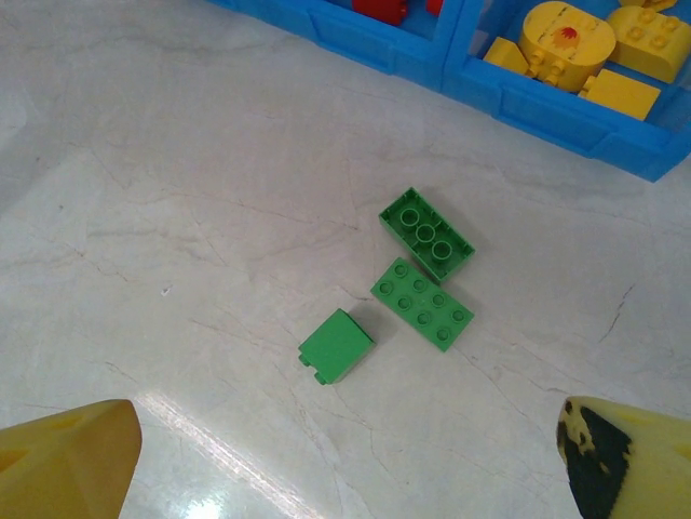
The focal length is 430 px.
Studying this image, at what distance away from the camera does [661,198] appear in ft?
0.949

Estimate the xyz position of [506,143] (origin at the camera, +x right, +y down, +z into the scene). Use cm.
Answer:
(12.5, -8.8, 31.8)

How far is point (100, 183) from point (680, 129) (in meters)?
0.430

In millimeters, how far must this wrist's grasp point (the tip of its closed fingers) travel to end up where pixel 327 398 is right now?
213

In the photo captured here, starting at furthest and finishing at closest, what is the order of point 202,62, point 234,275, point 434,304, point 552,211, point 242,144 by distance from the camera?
point 202,62
point 242,144
point 234,275
point 552,211
point 434,304

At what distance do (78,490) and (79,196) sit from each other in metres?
0.367

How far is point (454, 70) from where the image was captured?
0.923 ft

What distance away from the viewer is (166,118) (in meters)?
0.379

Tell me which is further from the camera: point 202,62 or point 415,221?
point 202,62

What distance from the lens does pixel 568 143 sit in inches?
11.21

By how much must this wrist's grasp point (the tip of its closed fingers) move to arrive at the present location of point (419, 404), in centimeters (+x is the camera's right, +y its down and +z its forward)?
(5.2, 6.2, 19.2)

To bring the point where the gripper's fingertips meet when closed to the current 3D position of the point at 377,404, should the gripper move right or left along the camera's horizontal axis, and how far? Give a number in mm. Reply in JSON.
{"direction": "right", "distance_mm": 24}

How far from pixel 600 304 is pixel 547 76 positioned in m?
0.169

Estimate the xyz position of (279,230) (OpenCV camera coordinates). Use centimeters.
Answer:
(-4.8, -2.4, 33.3)

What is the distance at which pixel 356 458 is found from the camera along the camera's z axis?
28.4cm

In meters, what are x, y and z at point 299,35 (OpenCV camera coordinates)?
(-0.033, -0.185, 0.345)

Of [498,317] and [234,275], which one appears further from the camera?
[234,275]

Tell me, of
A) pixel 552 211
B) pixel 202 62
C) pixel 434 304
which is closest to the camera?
pixel 434 304

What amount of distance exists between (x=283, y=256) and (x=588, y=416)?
0.264 meters

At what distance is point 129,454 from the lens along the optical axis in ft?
0.294

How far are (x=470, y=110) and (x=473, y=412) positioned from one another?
0.732ft

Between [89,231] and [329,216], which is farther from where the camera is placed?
[89,231]

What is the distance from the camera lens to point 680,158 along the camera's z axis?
245mm

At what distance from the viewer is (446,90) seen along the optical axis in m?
0.306

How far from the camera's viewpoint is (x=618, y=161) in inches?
10.77

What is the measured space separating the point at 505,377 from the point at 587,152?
15.9cm

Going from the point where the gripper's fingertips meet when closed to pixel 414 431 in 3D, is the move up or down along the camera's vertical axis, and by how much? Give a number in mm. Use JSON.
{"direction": "down", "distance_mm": 79}
